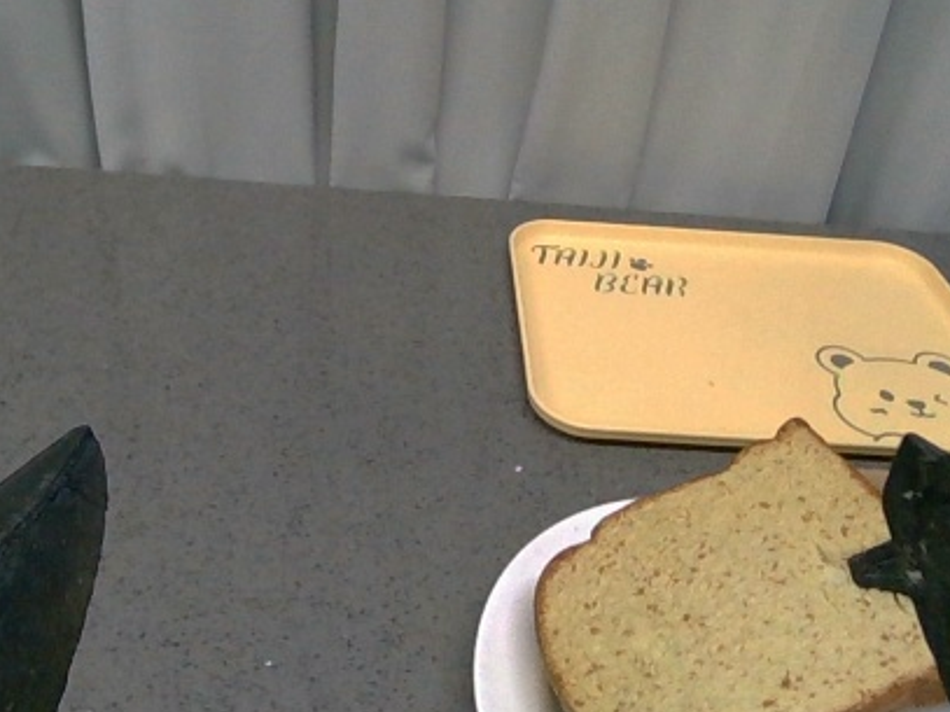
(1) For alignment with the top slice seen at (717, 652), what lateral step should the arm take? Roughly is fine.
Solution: Right by 10 centimeters.
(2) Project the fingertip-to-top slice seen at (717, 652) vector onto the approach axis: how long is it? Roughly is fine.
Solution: Approx. 14 centimeters.
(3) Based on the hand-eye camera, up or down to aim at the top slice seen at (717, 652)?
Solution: Down.
